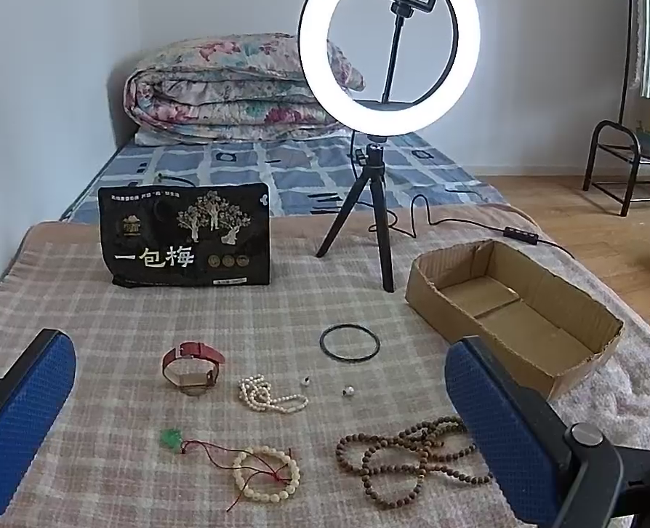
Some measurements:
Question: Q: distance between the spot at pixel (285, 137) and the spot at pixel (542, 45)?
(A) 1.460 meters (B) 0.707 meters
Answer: A

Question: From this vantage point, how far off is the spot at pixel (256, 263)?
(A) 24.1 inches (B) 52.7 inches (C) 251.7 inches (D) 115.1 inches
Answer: A

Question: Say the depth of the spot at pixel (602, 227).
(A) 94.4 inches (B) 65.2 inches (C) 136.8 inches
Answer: B

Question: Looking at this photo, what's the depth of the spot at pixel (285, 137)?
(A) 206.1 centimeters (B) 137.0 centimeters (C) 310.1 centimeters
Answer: B

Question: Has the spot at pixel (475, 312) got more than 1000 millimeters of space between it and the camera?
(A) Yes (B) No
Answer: B

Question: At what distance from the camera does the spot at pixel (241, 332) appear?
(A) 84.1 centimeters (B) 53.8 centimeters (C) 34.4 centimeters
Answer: B

